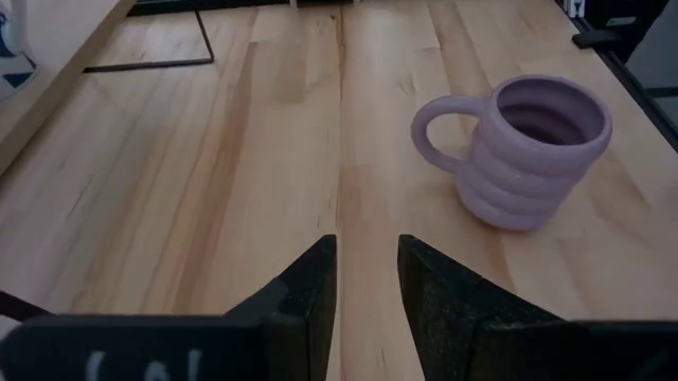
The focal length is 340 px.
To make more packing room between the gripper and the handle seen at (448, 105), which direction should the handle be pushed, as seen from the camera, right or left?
right
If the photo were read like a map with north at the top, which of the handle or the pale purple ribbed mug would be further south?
the pale purple ribbed mug
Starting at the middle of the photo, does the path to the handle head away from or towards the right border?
towards
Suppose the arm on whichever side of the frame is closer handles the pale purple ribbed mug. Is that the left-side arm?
no
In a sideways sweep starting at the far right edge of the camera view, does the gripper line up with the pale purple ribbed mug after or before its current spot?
before
